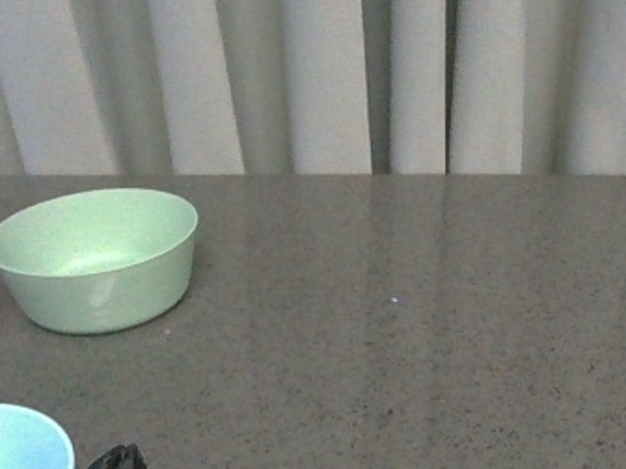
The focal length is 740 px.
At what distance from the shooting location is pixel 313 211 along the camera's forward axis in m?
0.57

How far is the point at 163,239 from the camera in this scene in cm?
48.8

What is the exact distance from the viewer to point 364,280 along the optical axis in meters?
0.47

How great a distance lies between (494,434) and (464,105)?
1.120ft

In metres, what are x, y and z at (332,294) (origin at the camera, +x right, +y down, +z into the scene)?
(0.012, 0.037, 0.452)

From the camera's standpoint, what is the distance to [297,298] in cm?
44.9

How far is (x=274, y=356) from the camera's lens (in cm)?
39.4

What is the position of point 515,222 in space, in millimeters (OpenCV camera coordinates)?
(149, -9, 540)

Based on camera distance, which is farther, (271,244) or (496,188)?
(496,188)

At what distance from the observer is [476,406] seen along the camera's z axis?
1.140ft

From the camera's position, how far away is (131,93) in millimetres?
655

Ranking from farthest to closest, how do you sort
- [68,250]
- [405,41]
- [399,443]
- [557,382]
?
1. [405,41]
2. [68,250]
3. [557,382]
4. [399,443]

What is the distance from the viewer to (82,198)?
49.4cm

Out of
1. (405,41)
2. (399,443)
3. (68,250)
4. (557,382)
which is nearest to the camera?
(399,443)

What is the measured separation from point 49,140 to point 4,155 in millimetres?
53

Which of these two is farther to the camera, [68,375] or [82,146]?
[82,146]

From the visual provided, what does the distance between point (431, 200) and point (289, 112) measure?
0.472 feet

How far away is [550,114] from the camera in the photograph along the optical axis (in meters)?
0.63

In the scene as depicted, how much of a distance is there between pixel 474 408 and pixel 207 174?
1.230 feet

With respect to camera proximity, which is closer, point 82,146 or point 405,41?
point 405,41

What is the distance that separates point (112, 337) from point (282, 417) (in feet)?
0.40

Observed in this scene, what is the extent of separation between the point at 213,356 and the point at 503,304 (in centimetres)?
17.2

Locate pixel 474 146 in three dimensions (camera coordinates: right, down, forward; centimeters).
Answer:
(13.5, -7.3, 61.8)
